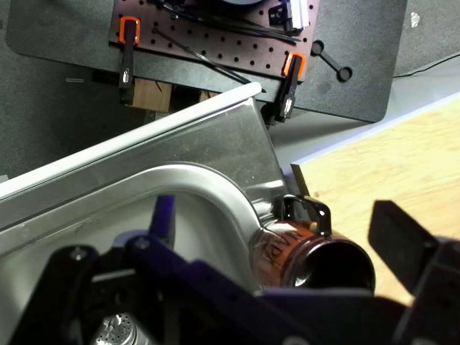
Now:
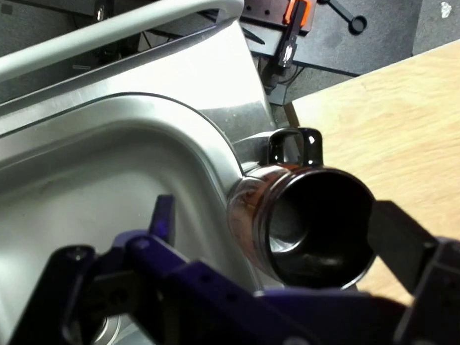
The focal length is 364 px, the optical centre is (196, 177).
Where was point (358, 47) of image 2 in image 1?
[345, 92]
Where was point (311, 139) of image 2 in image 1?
[322, 213]
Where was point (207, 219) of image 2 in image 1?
[224, 252]
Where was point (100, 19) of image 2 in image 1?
[126, 82]
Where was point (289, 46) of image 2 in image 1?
[289, 100]
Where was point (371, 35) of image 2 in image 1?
[356, 82]
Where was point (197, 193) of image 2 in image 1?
[215, 231]
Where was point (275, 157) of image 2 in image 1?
[288, 215]
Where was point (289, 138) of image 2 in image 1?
[299, 202]
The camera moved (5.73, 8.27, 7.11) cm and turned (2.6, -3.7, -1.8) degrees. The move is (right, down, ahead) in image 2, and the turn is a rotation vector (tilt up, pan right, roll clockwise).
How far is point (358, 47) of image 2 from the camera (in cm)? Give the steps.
Same point in image 1: (345, 92)
Lens distortion: small
With the camera's turn undone = (345, 92) rotated by (-2.6, 3.7, 1.8) degrees = (374, 112)
Disparity in y = 112 - 47 = 65 px
Pixels from centre = 112 - 177 = -65 px
Depth = (focal length * move down - pixels from centre * move ahead) / disparity = (364 * 8.27 - (-65) * 7.11) / 65 = (3010.28 - (-462.15)) / 65 = 3472.43 / 65 = 53.4 cm
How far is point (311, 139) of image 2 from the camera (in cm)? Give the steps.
Same point in image 1: (322, 213)
Lens distortion: small
With the camera's turn undone = (322, 213) rotated by (-2.6, 3.7, 1.8) degrees = (348, 235)
Disparity in y = 235 - 139 = 96 px
Pixels from centre = 235 - 177 = 58 px
Depth = (focal length * move down - pixels from centre * move ahead) / disparity = (364 * 8.27 - 58 * 7.11) / 96 = (3010.28 - 412.38) / 96 = 2597.9 / 96 = 27.1 cm
